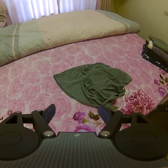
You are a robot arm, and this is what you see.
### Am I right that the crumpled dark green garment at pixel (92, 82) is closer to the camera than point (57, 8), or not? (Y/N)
Y

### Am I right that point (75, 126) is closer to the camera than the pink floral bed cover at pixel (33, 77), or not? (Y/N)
Y

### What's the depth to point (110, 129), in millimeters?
~66mm

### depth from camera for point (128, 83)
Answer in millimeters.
~554mm

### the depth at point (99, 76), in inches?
~20in

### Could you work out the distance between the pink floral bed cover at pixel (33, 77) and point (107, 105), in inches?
~18in

